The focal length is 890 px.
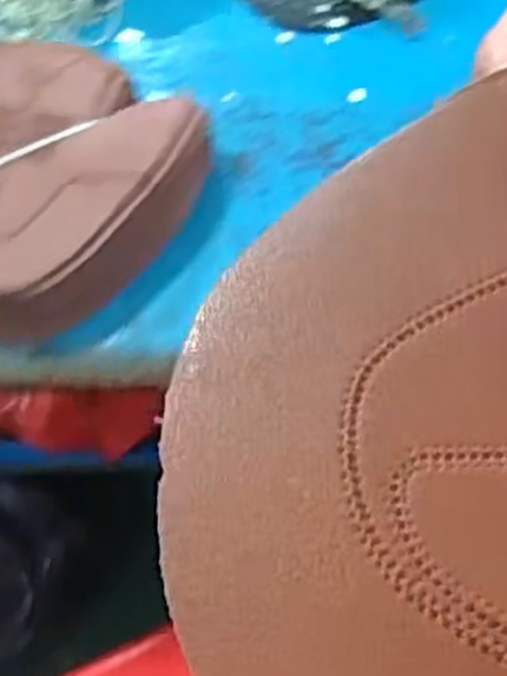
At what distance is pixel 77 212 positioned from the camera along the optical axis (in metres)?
0.53

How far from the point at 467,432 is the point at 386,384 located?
1.5 cm

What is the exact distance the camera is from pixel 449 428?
14.4 cm

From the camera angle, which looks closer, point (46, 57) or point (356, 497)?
point (356, 497)

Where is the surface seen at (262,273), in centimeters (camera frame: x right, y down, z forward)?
(0.2, -1.2, 15.6)

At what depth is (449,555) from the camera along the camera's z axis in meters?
0.14

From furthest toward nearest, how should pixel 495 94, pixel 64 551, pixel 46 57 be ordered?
1. pixel 64 551
2. pixel 46 57
3. pixel 495 94

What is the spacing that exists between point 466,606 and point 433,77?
0.55 meters

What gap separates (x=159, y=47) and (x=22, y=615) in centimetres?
80.4

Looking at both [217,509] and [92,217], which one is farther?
[92,217]

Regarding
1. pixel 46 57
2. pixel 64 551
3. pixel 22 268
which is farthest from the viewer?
pixel 64 551

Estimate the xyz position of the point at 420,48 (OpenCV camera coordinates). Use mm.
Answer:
(123, -213, 641)

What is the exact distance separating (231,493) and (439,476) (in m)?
0.03

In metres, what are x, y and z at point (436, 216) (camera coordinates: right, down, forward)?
(0.033, -0.022, 0.157)

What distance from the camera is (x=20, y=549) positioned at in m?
1.17

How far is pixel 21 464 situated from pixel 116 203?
698mm

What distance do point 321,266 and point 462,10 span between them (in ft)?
1.84

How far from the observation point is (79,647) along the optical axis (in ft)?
3.95

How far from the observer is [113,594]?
1.22 m

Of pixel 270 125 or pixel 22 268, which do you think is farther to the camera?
pixel 270 125

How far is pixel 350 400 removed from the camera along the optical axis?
14.7cm

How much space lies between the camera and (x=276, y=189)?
1.978 feet

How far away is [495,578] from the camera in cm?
13.5
